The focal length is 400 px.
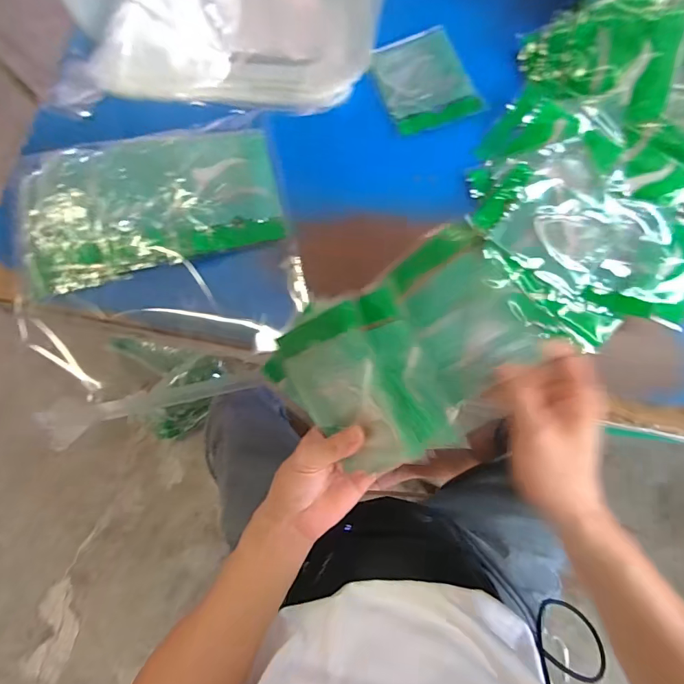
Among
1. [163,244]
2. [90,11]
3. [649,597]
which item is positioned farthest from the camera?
[90,11]

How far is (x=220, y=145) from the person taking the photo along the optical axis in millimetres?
466

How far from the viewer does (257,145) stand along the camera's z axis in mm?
467

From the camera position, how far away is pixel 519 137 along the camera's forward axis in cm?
44.7

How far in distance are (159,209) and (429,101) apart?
1.093ft

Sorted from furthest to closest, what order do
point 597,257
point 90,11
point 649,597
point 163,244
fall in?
point 90,11 > point 163,244 > point 597,257 > point 649,597

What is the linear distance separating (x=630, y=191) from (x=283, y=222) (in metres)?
0.379

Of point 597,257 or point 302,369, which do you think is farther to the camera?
point 597,257

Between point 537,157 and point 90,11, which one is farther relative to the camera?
point 90,11

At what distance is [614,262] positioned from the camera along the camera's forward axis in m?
0.397

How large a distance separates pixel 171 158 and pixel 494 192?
1.184 ft

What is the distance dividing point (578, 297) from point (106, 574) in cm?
135.5

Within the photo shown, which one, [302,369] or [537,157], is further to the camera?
[537,157]

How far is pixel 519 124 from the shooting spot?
45.2 centimetres

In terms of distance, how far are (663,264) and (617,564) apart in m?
0.295

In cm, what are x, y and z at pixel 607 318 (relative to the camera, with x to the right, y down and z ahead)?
(26.4, -2.3, 37.9)

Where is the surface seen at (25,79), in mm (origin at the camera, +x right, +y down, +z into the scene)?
(-766, -638, 1030)

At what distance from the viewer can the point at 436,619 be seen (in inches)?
14.81

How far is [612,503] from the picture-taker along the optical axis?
1.038 metres

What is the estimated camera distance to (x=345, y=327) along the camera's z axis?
30.1cm

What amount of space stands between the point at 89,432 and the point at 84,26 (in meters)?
1.086

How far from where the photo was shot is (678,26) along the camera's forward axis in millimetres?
390

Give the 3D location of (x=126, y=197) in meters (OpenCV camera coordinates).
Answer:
(-0.231, -0.156, 0.447)
